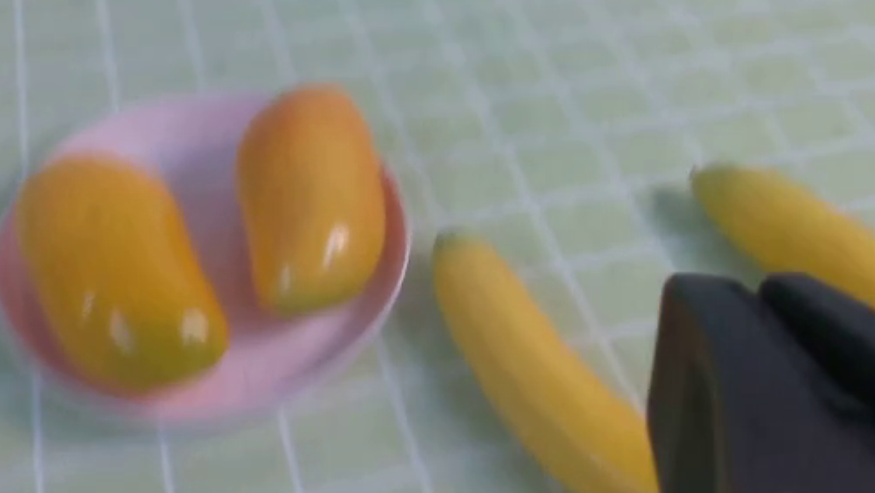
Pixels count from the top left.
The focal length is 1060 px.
A gripper sweeps horizontally across the image from the right edge to the left edge. Which does it pass first, the banana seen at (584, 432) or the mango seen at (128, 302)? -> The banana
Would it be wrong to deny that the banana is to the right of the mango, from the camera's perspective? -> Yes
Measuring in pixels up from the bottom edge of the photo, is the mango at a greater height than the banana? -> Yes
